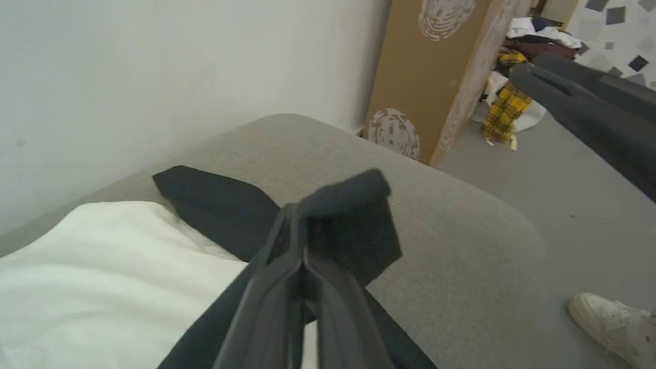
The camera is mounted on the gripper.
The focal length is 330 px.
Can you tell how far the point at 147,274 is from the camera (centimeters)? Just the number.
30.5
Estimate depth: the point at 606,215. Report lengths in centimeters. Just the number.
110.2
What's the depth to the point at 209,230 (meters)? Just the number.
0.349
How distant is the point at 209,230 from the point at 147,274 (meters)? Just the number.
0.070
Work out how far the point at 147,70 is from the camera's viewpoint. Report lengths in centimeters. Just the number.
50.7
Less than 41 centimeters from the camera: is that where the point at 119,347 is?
yes
